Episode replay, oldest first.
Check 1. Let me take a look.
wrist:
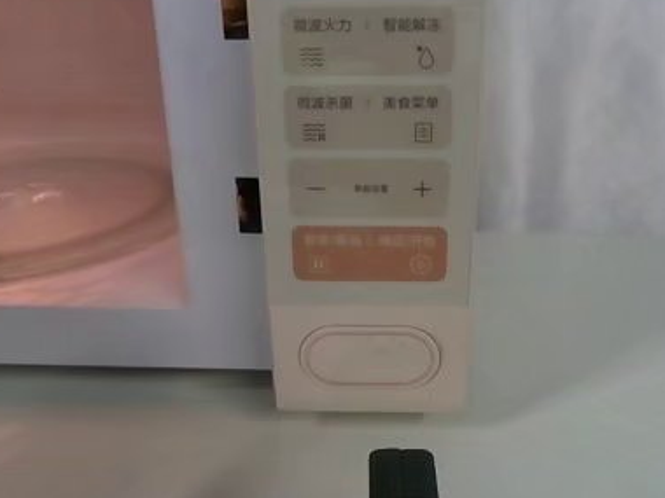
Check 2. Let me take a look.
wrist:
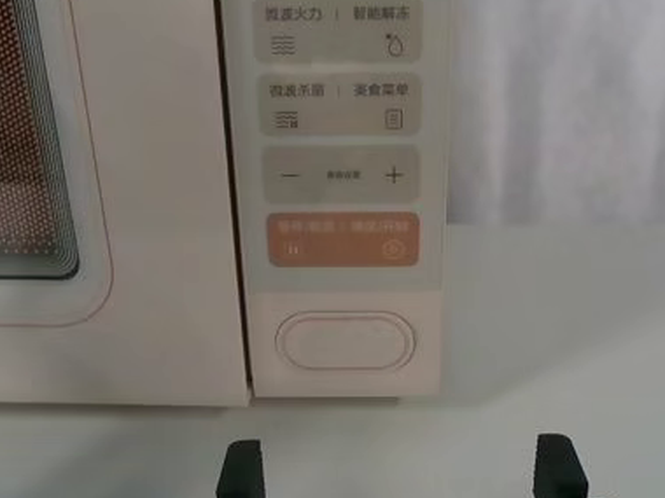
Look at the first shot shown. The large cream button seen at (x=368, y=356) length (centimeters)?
5.7
